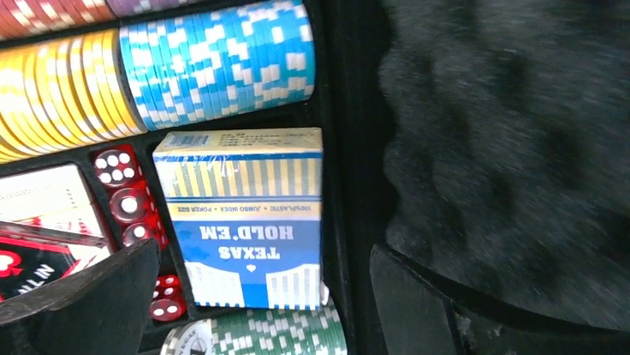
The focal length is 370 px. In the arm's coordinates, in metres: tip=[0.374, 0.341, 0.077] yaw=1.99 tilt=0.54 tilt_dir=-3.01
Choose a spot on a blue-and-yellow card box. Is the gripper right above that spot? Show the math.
Blue-and-yellow card box: pixel (240, 176)
Where the gripper would land: (257, 235)
Offset right in the picture ~ -0.007 m
Offset up in the picture ~ 0.027 m
Picture right, in the arm's axes = (cos(yaw), sin(yaw)) = (cos(1.99), sin(1.99)) = (-0.407, 0.913)
Picture up, in the arm's axes = (-sin(yaw), cos(yaw)) = (-0.913, -0.407)
Move = offset right * picture right + offset up * picture up = -0.007 * (-0.407, 0.913) + 0.027 * (-0.913, -0.407) = (-0.022, -0.017) m
Goal = tip + move = (0.374, 0.341) + (-0.022, -0.017) = (0.352, 0.324) m
Distance to move = sqrt((-0.022)**2 + (-0.017)**2) = 0.028 m
Lined up (within 0.02 m)? 0.028 >= 0.02, so no
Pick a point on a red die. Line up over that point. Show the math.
Red die: pixel (116, 166)
Where the gripper would land: (257, 235)
Offset right in the picture ~ -0.059 m
Offset up in the picture ~ 0.027 m
Picture right, in the arm's axes = (cos(yaw), sin(yaw)) = (cos(1.99), sin(1.99)) = (-0.407, 0.913)
Picture up, in the arm's axes = (-sin(yaw), cos(yaw)) = (-0.913, -0.407)
Move = offset right * picture right + offset up * picture up = -0.059 * (-0.407, 0.913) + 0.027 * (-0.913, -0.407) = (-0.001, -0.065) m
Goal = tip + move = (0.374, 0.341) + (-0.001, -0.065) = (0.373, 0.276) m
Distance to move = sqrt((-0.001)**2 + (-0.065)**2) = 0.065 m
Lined up to begin with (within 0.02 m)? 0.065 >= 0.02, so no
